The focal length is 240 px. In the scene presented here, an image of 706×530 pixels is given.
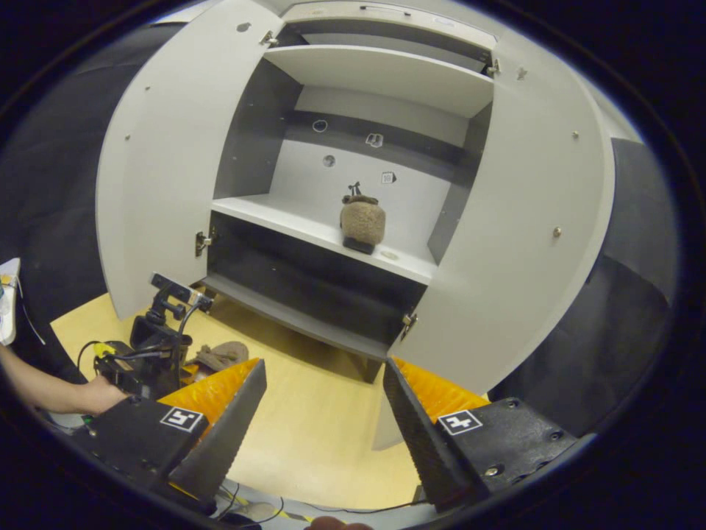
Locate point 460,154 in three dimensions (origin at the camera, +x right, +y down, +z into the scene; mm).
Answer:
(282, -314, 496)

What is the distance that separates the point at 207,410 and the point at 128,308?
40.6 cm

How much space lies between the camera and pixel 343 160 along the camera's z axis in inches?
22.94

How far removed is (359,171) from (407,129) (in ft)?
0.630

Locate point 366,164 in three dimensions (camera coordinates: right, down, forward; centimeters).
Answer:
(4.2, -30.1, 57.6)

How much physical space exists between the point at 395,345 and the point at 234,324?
40.1cm

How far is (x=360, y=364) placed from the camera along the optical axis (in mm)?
544

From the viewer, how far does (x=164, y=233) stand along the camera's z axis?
12.62 inches

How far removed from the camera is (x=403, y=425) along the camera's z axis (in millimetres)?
92

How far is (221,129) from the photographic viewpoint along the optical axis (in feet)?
1.085

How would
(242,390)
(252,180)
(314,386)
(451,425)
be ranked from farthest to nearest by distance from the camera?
(252,180)
(314,386)
(242,390)
(451,425)

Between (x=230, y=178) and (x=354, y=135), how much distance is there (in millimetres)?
345

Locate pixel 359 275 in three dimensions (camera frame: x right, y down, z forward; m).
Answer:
(0.018, 0.034, 0.667)

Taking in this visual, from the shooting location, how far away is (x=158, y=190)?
268 millimetres

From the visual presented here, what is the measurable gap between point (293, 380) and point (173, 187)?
49.3cm

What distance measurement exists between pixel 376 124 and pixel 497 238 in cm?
50.3

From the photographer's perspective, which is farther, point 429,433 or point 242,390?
point 242,390

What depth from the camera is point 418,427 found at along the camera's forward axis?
76 millimetres

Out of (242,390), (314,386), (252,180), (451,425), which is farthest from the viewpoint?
(252,180)

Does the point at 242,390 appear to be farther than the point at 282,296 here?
No

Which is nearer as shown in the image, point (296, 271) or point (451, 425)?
point (451, 425)

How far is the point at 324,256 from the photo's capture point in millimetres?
668

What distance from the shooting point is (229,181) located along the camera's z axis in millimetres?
449
